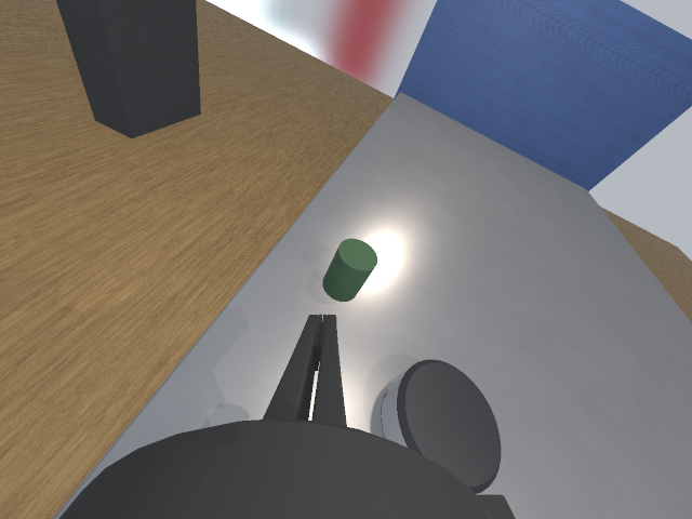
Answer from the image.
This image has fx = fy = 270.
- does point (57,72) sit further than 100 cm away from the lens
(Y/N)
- Y
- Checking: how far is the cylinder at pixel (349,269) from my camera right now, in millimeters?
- Around 230 mm
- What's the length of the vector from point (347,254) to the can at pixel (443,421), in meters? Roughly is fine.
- Around 0.14 m
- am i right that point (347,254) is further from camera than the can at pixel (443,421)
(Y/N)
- Y
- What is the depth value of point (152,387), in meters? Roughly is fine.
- Around 0.82 m
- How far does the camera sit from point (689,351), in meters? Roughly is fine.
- Around 0.44 m
